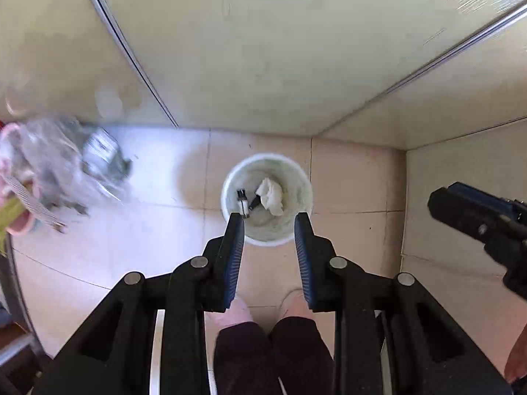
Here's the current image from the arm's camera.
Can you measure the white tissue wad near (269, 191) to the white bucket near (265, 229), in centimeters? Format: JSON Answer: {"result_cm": 7.6}
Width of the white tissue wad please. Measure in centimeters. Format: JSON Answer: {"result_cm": 4.7}
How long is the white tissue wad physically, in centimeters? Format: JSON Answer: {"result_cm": 7.5}
